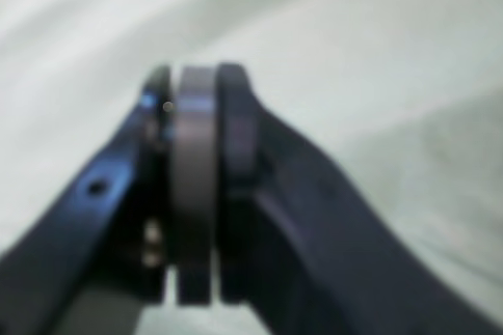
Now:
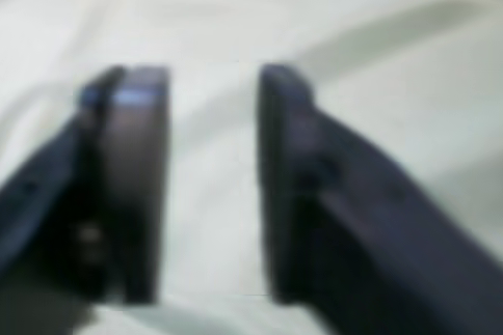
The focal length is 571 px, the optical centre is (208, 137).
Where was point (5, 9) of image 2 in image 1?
out of view
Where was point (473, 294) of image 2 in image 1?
on the gripper
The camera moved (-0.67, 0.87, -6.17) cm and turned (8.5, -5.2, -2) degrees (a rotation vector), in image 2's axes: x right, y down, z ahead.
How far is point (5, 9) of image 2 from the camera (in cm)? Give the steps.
Match in image 1: out of view, so can't triangulate
Estimated depth ≈ 47.7 cm
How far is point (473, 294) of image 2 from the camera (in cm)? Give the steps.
Match in image 1: it moves with the camera, so can't triangulate
Estimated depth ≈ 5.9 cm
